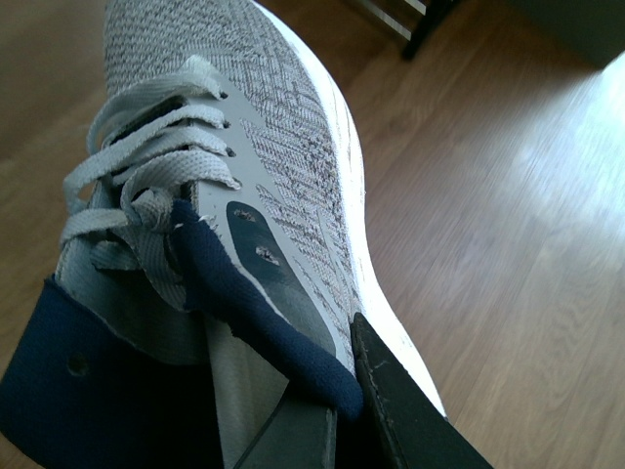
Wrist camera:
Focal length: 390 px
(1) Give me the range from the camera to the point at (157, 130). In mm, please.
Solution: 102
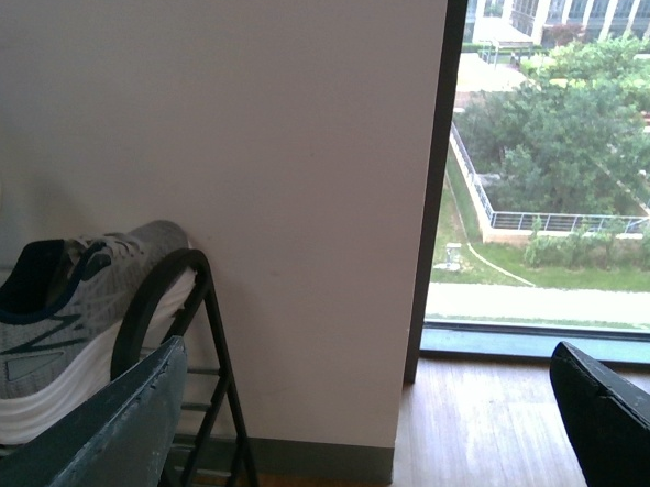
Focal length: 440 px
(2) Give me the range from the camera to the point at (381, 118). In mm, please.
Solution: 442
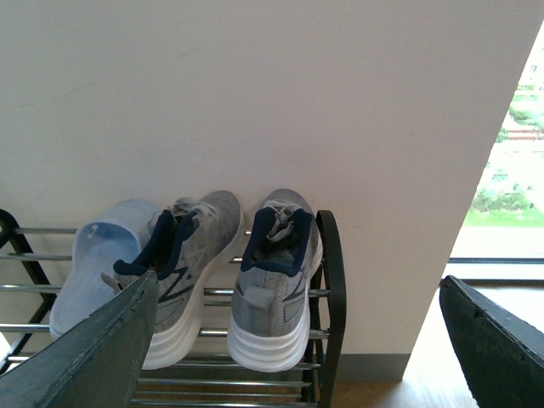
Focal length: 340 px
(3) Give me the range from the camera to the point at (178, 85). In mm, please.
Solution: 440
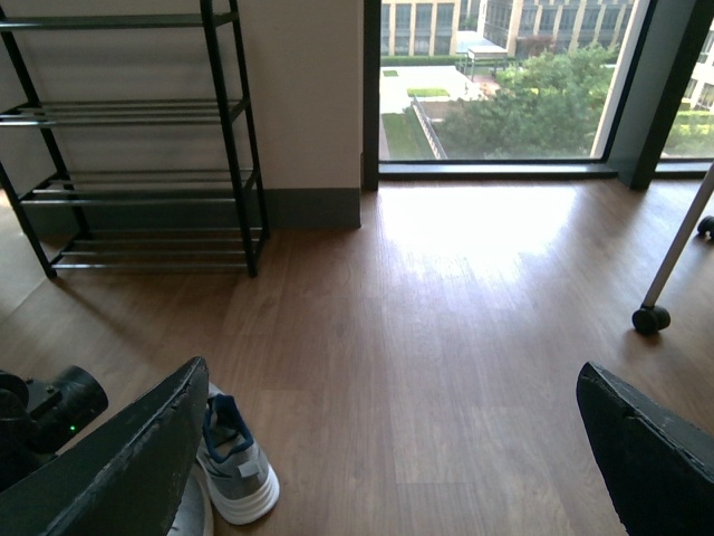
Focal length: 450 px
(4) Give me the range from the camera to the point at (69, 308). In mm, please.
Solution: 976
